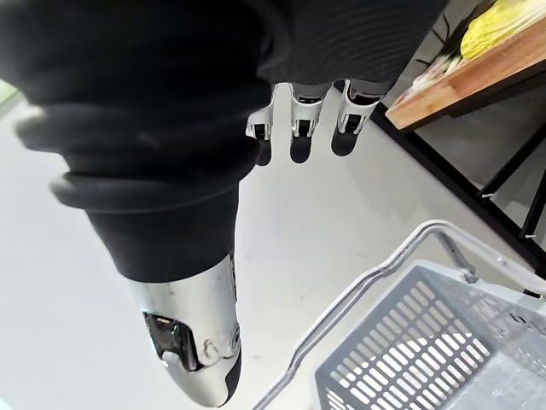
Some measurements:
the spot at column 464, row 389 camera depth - 0.367 m
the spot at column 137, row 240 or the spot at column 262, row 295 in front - the spot at column 137, row 240
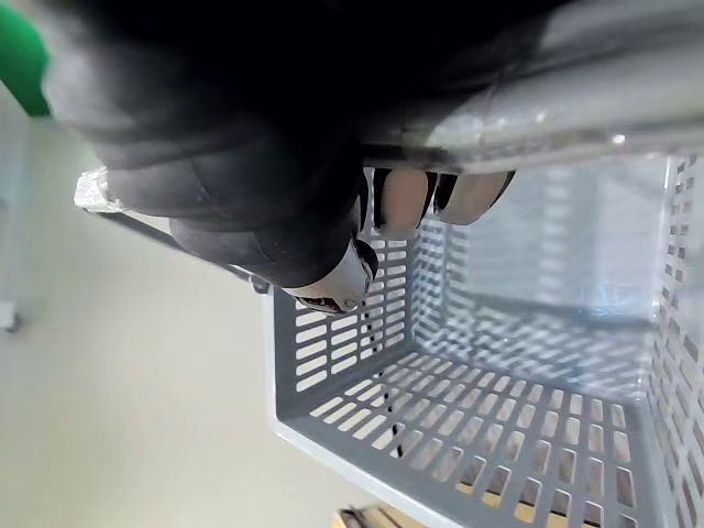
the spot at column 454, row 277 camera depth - 0.355 m
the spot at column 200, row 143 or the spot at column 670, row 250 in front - the spot at column 200, row 143
